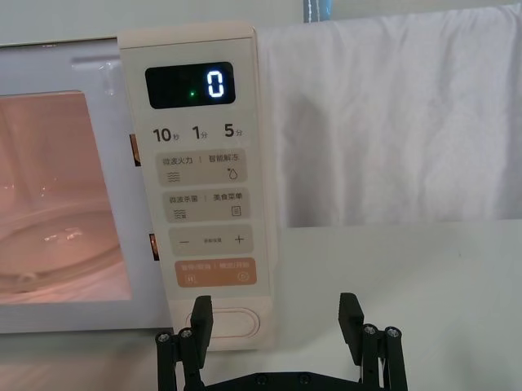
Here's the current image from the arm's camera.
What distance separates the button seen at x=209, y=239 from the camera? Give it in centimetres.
22.8 centimetres
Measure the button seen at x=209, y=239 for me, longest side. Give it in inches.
2.3 inches
